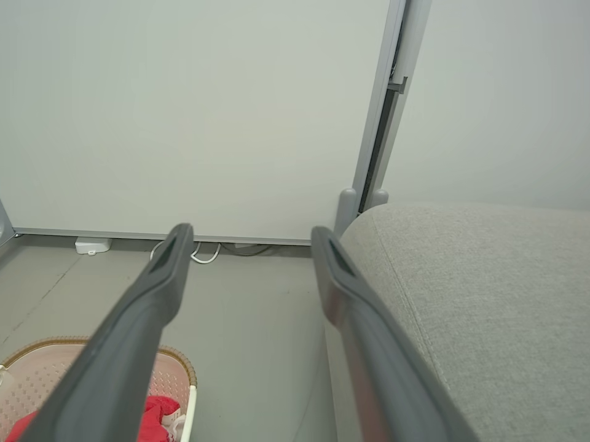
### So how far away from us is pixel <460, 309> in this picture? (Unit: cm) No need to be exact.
30

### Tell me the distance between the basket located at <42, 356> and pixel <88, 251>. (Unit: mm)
468

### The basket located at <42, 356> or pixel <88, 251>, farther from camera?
pixel <88, 251>

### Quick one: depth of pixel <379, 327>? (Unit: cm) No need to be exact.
7

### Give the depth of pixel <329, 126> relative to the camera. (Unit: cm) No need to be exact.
68

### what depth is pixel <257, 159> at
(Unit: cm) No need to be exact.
71

